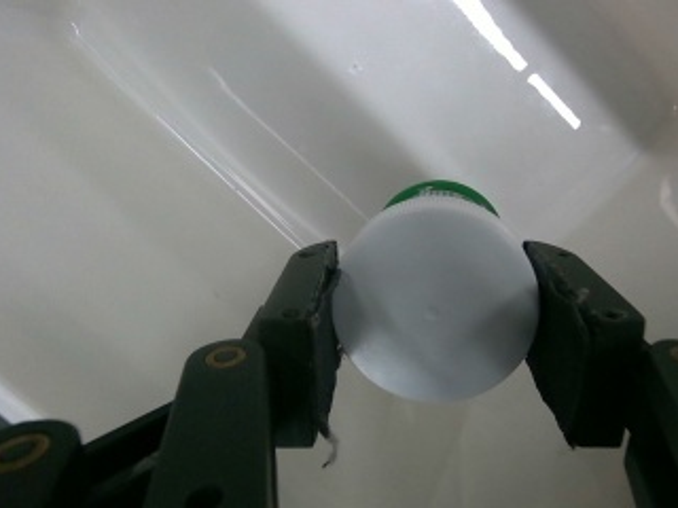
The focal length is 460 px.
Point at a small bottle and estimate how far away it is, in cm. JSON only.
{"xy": [435, 293], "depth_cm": 8.8}
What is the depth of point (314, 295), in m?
0.08
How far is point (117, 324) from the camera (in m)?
0.12
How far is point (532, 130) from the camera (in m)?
0.18
